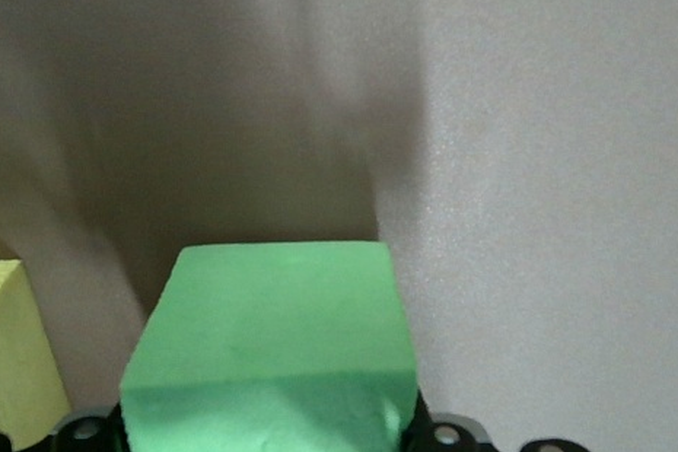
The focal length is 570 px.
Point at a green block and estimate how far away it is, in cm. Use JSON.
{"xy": [269, 385], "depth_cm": 11.0}
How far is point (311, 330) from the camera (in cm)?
12.3
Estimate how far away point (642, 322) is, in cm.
18.4
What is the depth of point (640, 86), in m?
0.152
